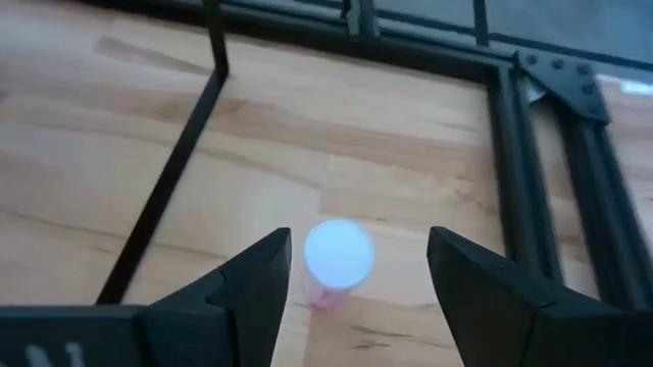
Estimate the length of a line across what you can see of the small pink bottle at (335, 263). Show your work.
Actual size ≈ 2.6 cm
Edge pixels: (306, 265), (374, 262)
Apparent size = sqrt((374 - 306)^2 + (265 - 262)^2) = 68 px
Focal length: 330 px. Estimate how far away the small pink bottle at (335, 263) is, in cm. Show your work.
Distance from the camera = focal length * actual size / apparent size = 330 * 2.6 / 68 = 12.6 cm
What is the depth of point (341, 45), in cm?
25.9
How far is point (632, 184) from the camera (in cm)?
22.7
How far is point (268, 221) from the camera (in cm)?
18.9
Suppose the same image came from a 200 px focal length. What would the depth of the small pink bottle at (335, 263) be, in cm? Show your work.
Distance from the camera = focal length * actual size / apparent size = 200 * 2.6 / 68 = 7.6 cm
